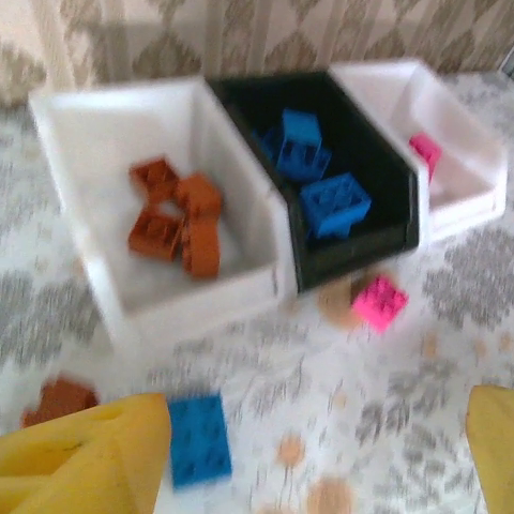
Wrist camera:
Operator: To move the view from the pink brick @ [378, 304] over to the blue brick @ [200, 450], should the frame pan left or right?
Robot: Left
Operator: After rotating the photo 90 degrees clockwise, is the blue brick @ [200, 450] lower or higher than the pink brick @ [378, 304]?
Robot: Higher
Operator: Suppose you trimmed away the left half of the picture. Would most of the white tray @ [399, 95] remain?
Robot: Yes
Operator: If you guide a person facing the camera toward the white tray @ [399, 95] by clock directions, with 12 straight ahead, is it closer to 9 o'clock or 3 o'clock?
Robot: 9 o'clock
